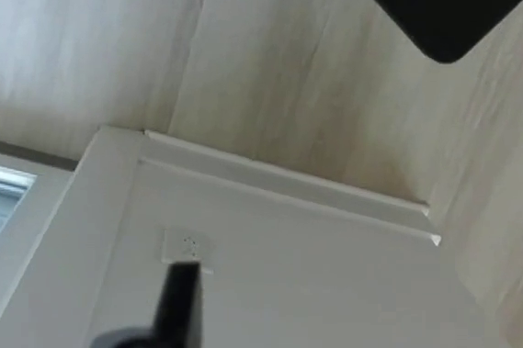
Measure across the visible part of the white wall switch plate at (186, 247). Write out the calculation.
Real size ≈ 6.9 cm
Opposite edges: (163, 243), (212, 255)
Apparent size = √((212 - 163)² + (255 - 243)²) = 50 px
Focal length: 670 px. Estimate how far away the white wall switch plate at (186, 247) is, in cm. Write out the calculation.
Distance = focal length · real size / apparent size = 670 · 6.9 / 50 = 92.5 cm
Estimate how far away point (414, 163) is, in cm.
140.5
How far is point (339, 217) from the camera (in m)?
1.26
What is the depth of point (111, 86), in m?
1.29
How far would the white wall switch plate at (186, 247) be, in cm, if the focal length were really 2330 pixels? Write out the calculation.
Distance = focal length · real size / apparent size = 2330 · 6.9 / 50 = 321.5 cm
